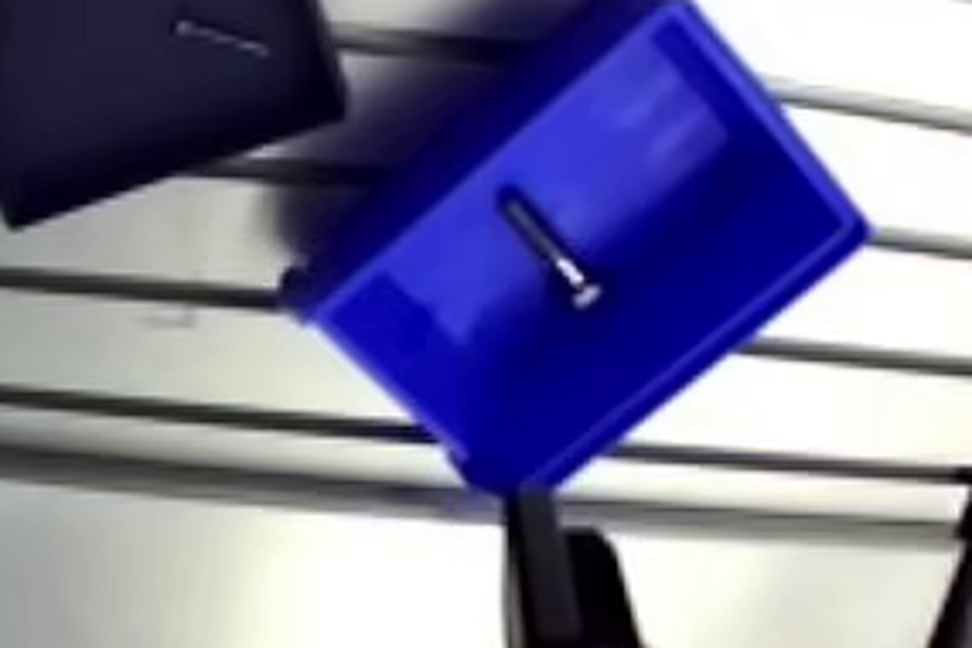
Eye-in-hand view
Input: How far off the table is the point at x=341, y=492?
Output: 0 mm
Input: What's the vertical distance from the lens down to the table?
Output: 446 mm
